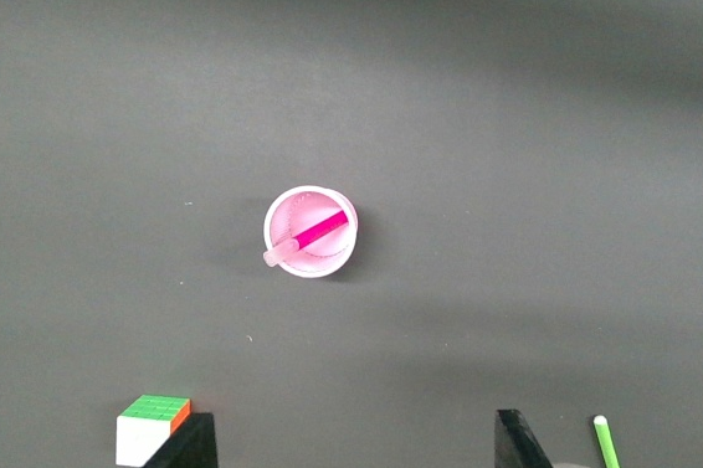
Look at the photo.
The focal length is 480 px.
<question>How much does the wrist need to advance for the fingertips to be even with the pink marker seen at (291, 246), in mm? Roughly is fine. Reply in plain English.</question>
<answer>For the fingertips to be even with the pink marker seen at (291, 246), the arm must advance 318 millimetres.</answer>
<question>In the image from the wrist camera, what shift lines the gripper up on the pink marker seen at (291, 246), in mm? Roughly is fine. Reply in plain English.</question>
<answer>Centering the claw on the pink marker seen at (291, 246) means moving it 85 millimetres to the left and 49 millimetres up.</answer>
